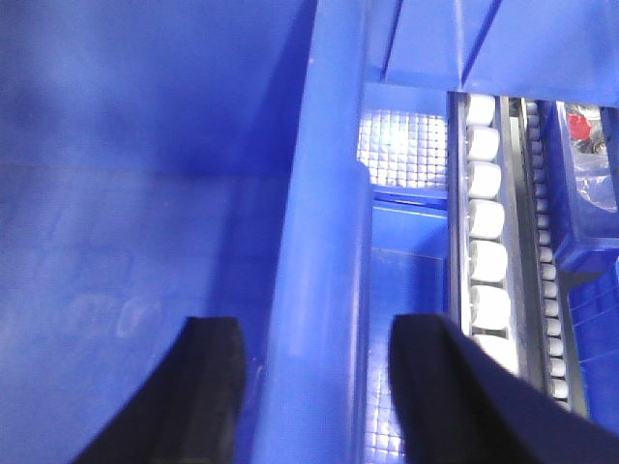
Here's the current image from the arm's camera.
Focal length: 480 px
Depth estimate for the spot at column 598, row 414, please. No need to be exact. ~74 centimeters
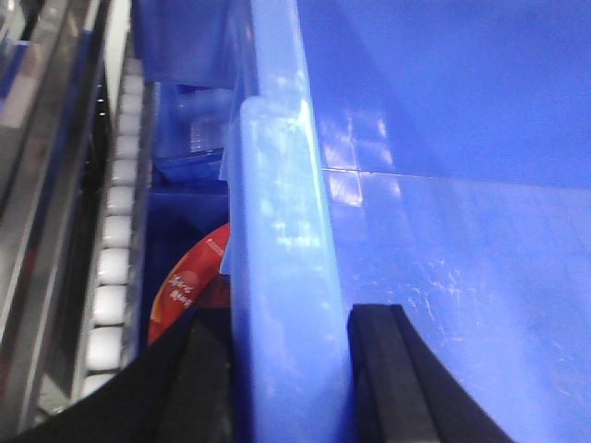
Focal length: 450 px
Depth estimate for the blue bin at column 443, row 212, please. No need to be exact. ~33 centimeters
